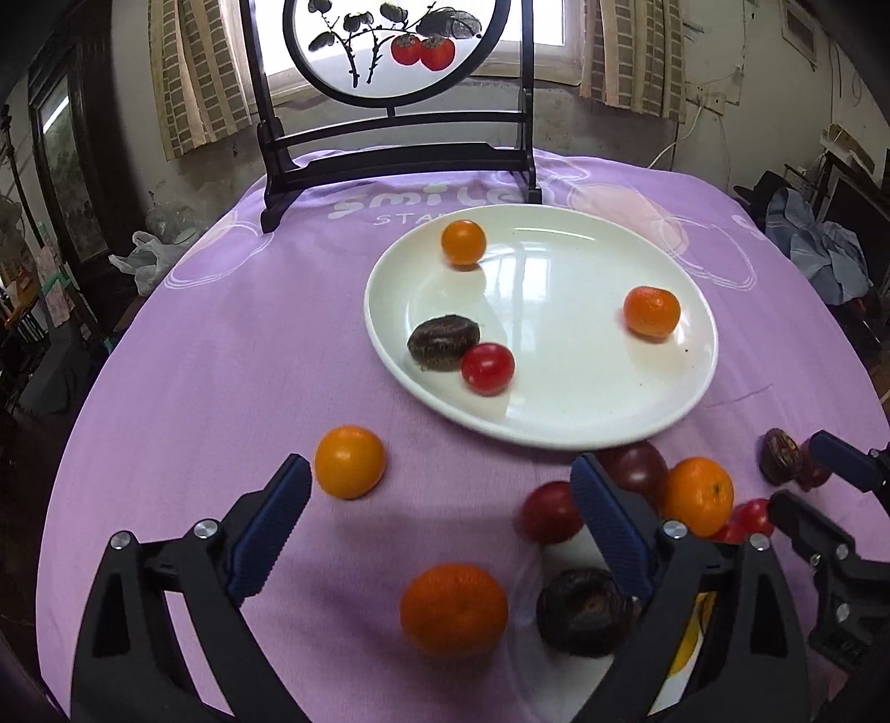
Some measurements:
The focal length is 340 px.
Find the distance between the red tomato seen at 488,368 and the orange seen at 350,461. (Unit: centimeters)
8.7 cm
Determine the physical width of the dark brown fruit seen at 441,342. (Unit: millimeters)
42 mm
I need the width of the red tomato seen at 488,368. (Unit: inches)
1.2 in
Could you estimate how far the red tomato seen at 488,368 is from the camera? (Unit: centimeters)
18.3 cm
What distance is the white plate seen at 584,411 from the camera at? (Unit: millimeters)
186 mm
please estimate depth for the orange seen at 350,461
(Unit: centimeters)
15.4 cm
